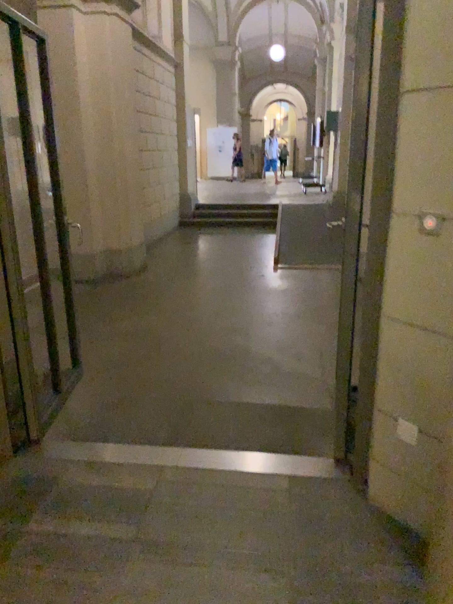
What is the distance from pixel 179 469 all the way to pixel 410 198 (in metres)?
1.58

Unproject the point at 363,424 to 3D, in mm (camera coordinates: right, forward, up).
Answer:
(605, 2197, -568)

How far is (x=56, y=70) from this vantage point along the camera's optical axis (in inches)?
171

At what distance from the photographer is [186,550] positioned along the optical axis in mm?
1895

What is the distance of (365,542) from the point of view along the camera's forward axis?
1916 millimetres

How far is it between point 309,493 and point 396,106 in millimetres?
1620

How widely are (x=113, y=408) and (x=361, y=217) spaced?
5.90 feet

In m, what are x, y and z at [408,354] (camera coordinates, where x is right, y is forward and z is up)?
(0.69, 1.88, -0.22)

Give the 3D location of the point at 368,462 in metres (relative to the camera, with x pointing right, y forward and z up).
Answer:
(0.61, 2.15, -0.72)

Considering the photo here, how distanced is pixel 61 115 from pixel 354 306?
3563 millimetres

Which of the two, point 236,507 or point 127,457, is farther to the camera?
point 127,457

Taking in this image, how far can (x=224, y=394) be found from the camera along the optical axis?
3119mm

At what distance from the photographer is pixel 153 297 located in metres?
4.99

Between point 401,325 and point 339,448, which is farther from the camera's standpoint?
point 339,448

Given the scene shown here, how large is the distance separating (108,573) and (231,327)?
8.53 ft

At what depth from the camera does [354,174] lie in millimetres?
2234

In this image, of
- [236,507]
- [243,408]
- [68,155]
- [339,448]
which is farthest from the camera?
[68,155]

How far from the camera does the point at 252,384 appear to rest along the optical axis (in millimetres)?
3252

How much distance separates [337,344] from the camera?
2.35 meters

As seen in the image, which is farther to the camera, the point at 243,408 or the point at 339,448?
the point at 243,408

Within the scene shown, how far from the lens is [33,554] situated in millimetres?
1873

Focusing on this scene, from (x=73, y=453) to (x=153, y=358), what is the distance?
1.20 metres

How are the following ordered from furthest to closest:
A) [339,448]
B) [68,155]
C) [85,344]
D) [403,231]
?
[68,155] > [85,344] > [339,448] > [403,231]
